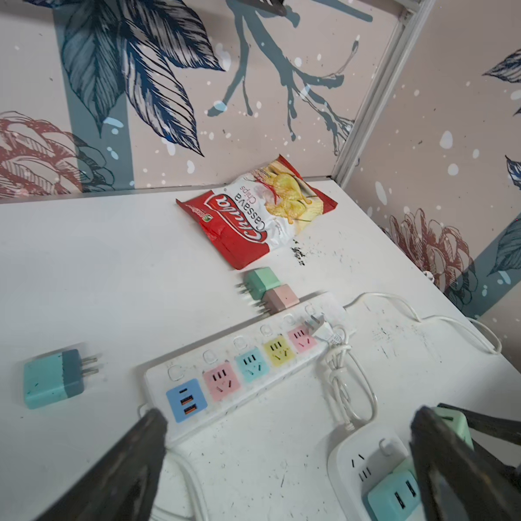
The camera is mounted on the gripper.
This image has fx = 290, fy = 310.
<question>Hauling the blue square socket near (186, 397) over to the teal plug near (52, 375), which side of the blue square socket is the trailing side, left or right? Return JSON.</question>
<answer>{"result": "right"}</answer>
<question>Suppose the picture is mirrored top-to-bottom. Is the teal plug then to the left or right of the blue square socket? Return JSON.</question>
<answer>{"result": "left"}</answer>
